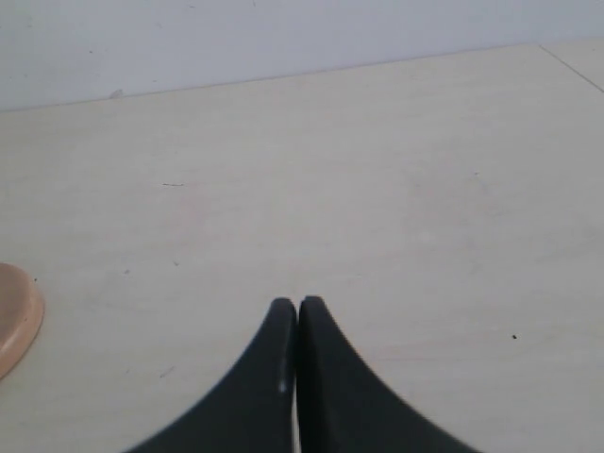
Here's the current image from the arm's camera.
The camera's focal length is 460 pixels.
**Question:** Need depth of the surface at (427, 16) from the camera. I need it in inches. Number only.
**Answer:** 24.4

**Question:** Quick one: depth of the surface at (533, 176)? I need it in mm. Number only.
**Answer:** 414

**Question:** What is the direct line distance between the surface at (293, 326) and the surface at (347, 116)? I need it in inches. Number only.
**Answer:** 18.4

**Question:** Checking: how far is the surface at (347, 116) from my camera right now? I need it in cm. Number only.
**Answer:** 54.3

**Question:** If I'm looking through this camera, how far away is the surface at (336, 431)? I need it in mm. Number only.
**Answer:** 63

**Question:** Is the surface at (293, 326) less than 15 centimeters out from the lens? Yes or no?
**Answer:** yes

